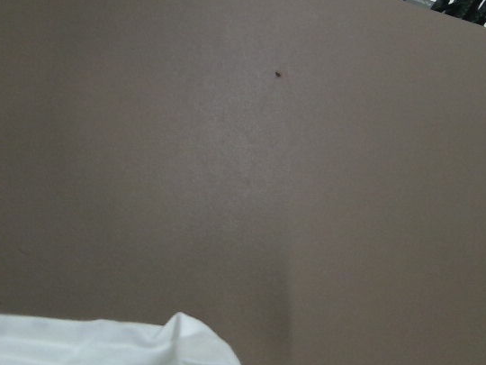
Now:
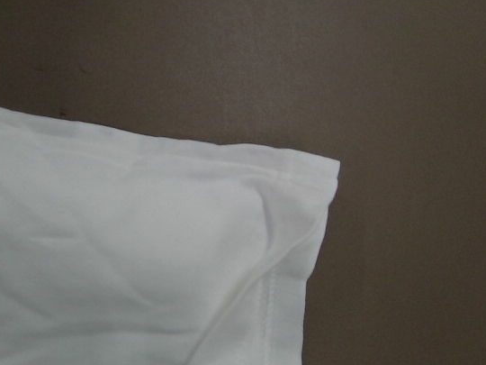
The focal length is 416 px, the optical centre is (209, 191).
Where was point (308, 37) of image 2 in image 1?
[257, 191]
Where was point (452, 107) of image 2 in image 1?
[409, 250]
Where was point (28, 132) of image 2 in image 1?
out of view
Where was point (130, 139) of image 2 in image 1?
[67, 327]
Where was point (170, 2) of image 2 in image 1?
[115, 169]
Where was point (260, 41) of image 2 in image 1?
[208, 200]
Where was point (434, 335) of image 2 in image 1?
out of view
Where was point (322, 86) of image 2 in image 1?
[273, 241]
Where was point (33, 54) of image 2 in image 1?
out of view
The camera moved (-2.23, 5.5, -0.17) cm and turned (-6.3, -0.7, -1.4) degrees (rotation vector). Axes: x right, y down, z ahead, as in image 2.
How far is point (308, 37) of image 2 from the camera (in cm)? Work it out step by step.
Match in image 1: (257, 191)
Lens distortion: small
Corrected for the turn = (257, 191) rotated by (6.3, 0.7, 1.4) degrees = (263, 146)
Disparity in y = 146 − 37 = 109 px
Pixels from centre = 146 − 191 = -45 px
Depth = (focal length × move down − pixels from centre × move ahead) ÷ disparity = (416 × 5.5 − (-45) × (-0.17)) ÷ 109 = (2288 − 7.65) ÷ 109 = 2280.35 ÷ 109 = 20.9 cm
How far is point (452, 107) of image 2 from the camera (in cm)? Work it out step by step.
Match in image 1: (409, 250)
Lens distortion: small
Corrected for the turn = (409, 250) rotated by (6.3, 0.7, 1.4) degrees = (412, 209)
Disparity in y = 209 − 107 = 102 px
Pixels from centre = 209 − 191 = 18 px
Depth = (focal length × move down − pixels from centre × move ahead) ÷ disparity = (416 × 5.5 − 18 × (-0.17)) ÷ 102 = (2288 − (-3.06)) ÷ 102 = 2291.06 ÷ 102 = 22.5 cm
